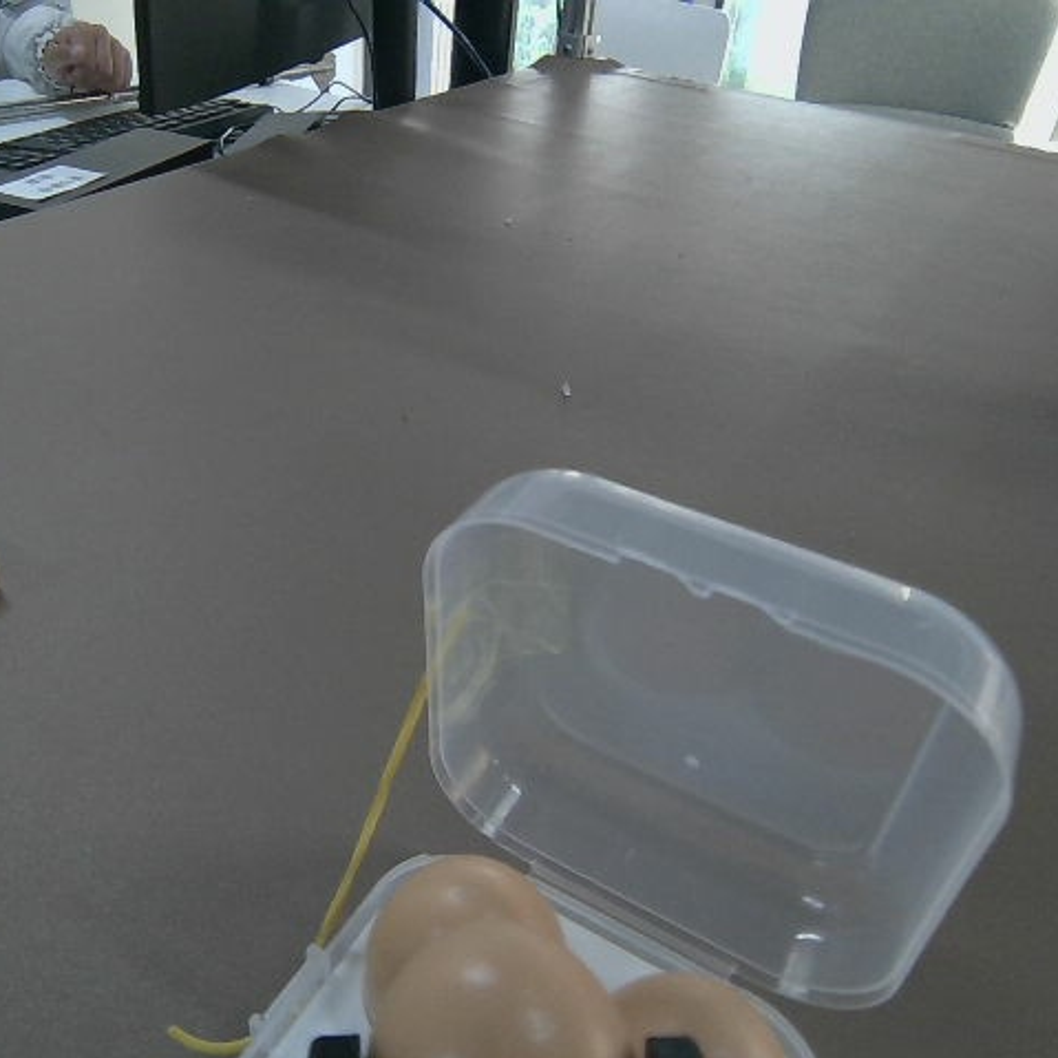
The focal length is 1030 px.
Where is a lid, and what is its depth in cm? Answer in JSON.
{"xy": [718, 729], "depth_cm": 19.6}
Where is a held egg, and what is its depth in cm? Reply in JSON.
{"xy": [478, 984], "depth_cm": 15.5}
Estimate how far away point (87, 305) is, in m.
0.553
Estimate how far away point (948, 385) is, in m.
0.533
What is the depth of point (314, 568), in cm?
38.1
